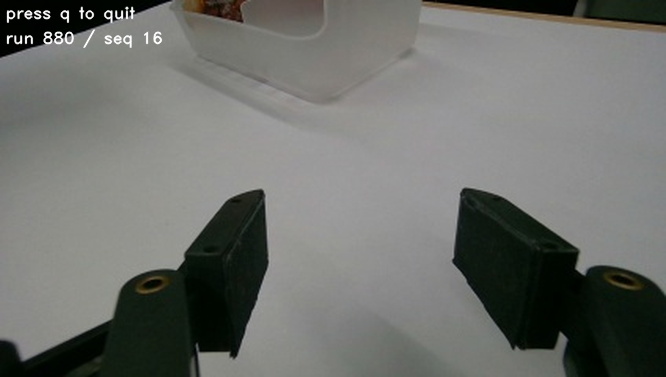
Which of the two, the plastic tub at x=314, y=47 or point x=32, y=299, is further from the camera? The plastic tub at x=314, y=47
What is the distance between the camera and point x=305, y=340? Approx. 13.3 centimetres
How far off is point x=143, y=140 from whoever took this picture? Approx. 25.9 centimetres
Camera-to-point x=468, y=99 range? Approx. 24.3 centimetres
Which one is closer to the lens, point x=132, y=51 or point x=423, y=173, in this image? Point x=423, y=173
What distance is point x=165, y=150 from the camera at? Approx. 24.6 centimetres
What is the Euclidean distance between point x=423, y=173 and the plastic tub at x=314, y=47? Approx. 11.2 centimetres
